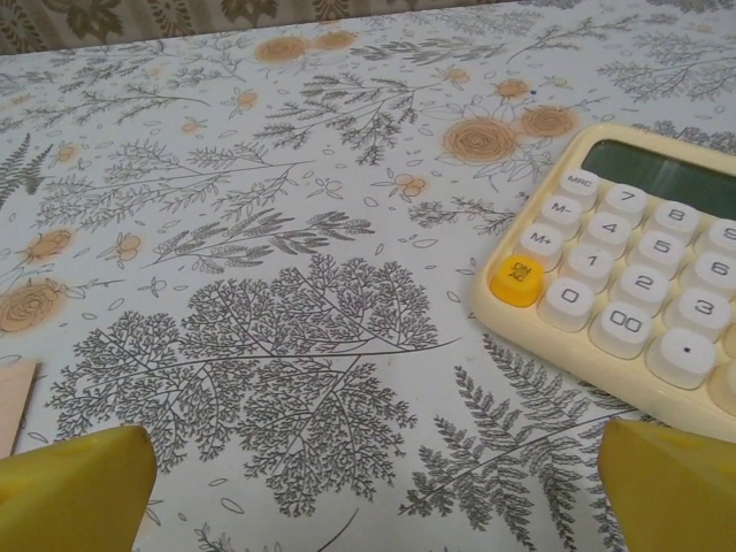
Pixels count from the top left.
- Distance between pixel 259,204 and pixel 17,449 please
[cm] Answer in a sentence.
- Measured point to point, pixel 259,204 and pixel 17,449 are 14.3 centimetres apart.
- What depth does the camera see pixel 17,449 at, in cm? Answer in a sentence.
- The distance between the lens and pixel 17,449 is 16.5 centimetres.
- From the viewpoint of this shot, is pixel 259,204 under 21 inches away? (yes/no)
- Yes
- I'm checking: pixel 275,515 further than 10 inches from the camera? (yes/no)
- No
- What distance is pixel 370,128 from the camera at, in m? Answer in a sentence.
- Pixel 370,128 sits 0.265 metres from the camera.
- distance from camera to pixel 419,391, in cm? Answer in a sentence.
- Looking through the camera, pixel 419,391 is about 16.5 centimetres away.
